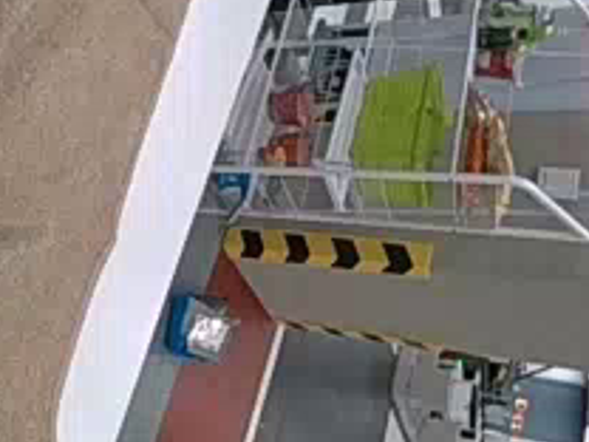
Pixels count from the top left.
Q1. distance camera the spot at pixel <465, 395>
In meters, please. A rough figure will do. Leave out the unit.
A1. 8.2

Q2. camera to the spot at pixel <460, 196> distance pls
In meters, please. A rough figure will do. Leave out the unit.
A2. 1.7

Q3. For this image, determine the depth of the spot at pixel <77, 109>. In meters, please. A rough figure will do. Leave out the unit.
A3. 0.4

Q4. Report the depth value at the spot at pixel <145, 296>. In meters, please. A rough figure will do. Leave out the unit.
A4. 0.5

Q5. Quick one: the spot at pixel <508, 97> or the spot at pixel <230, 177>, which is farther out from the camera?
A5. spot at pixel <508, 97>

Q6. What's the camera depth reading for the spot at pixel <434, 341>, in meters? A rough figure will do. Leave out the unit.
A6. 2.8

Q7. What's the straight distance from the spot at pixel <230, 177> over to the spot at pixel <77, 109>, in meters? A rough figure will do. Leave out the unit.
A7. 1.4

